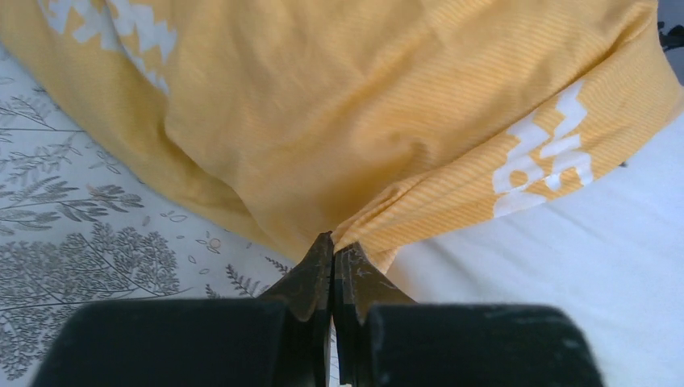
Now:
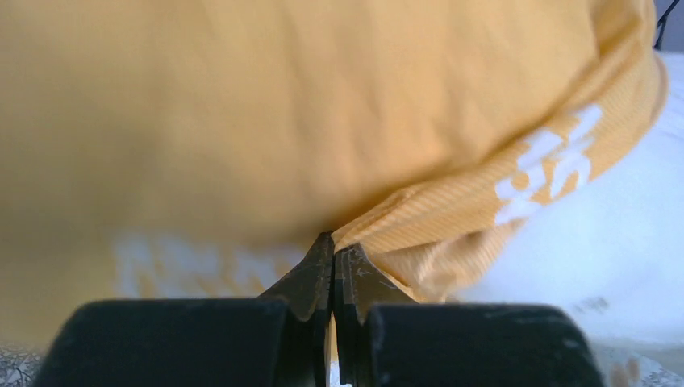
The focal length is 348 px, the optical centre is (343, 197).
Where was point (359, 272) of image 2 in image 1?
on the gripper
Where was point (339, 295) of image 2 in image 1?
on the gripper
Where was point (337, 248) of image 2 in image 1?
on the gripper
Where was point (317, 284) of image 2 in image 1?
on the gripper
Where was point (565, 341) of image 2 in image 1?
on the gripper
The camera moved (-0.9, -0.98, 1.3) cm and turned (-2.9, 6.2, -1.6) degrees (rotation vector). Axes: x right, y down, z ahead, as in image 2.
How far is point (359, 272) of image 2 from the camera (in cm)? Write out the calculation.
In image 1: it moves with the camera, so can't triangulate
Depth ~ 9.7 cm
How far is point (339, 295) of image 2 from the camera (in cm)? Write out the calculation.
In image 1: it moves with the camera, so can't triangulate
Depth ~ 8.2 cm
